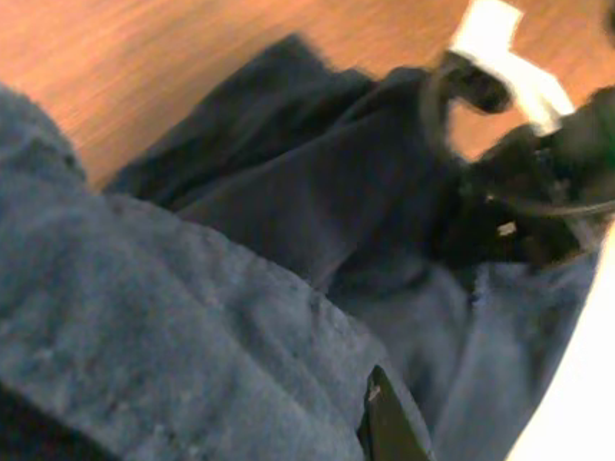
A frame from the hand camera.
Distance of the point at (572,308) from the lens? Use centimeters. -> 30.3
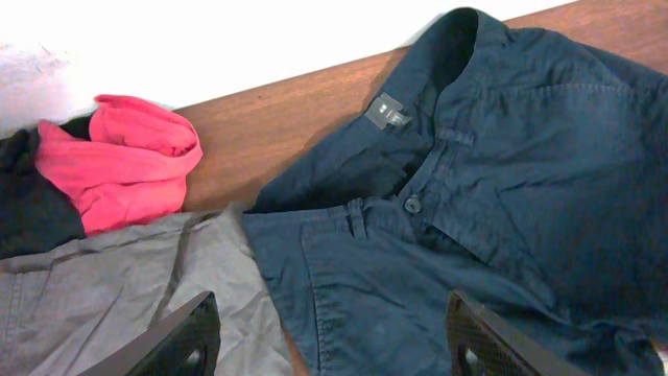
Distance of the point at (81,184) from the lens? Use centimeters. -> 39.0
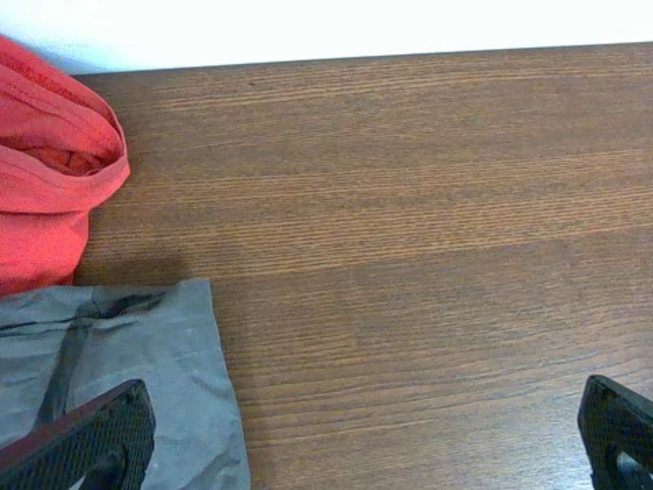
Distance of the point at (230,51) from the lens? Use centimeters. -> 30.2
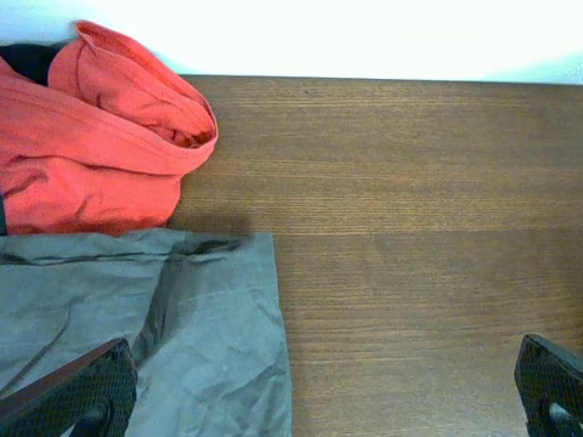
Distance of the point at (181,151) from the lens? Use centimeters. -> 31.0
